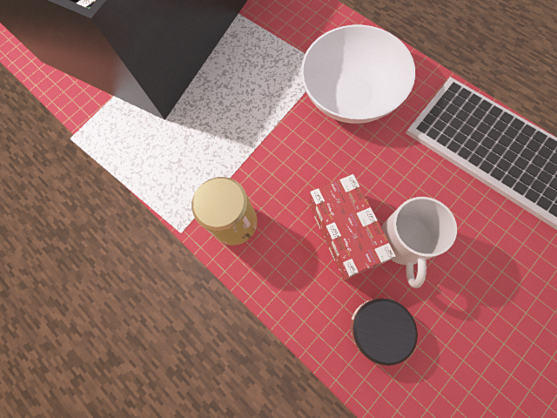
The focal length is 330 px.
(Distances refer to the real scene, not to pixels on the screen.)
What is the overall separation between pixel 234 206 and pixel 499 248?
0.399m

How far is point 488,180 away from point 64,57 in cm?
72.1

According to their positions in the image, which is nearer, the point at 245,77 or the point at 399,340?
the point at 399,340

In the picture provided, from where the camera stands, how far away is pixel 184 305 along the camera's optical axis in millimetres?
1216

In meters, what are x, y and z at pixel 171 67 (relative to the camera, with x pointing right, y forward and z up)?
(-0.178, 0.550, 0.234)

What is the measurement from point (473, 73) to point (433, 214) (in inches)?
49.89

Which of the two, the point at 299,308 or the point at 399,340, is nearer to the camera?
the point at 399,340

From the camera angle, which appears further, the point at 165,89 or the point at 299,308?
the point at 165,89

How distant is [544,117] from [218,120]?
55.25 inches

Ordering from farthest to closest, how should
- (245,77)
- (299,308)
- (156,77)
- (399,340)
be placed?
(245,77), (156,77), (299,308), (399,340)

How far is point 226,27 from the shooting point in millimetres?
643

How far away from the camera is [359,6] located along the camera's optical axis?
155.4 cm

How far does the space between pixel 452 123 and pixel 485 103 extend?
6.7cm

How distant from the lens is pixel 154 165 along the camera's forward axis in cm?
57.4

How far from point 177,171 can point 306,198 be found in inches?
8.90

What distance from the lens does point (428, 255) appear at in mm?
417

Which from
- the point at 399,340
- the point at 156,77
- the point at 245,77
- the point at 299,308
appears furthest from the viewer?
the point at 245,77

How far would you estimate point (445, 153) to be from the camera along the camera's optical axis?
53.3 cm

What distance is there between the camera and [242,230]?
18.27 inches

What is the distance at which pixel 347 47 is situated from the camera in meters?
0.581

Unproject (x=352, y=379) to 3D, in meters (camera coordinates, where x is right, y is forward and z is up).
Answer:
(0.102, 0.460, -0.236)

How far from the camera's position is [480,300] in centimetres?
47.8

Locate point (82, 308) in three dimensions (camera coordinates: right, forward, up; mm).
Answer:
(-730, 1237, -371)
